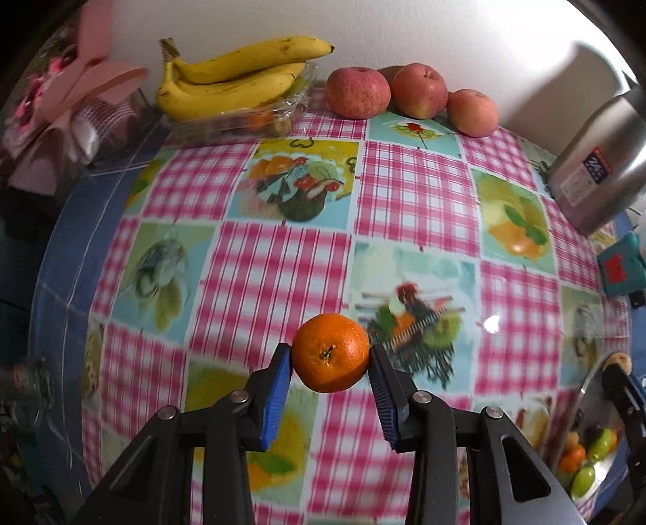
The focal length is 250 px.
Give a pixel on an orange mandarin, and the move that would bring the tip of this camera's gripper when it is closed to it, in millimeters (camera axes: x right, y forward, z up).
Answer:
[330,352], offset (2, -30, 6)

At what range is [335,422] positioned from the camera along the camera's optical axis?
16.9 centimetres

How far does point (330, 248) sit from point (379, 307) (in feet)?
0.209

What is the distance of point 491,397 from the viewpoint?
16.6 centimetres

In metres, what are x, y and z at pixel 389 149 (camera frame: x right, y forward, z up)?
(0.068, 0.237, 0.148)

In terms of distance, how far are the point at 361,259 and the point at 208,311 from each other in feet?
0.455

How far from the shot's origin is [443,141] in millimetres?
244

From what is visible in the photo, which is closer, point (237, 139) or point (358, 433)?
point (358, 433)

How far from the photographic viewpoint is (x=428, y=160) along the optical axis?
232 mm

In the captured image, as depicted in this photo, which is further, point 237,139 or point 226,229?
point 237,139

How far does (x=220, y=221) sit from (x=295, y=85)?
0.582ft

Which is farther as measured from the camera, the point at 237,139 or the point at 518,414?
the point at 237,139

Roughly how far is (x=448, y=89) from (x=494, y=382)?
369 mm

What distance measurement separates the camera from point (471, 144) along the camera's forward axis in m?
0.245

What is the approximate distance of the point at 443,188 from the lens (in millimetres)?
220

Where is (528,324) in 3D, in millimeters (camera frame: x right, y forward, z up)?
(197, 181, -39)

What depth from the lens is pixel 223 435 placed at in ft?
0.174

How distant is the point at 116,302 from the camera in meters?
0.199
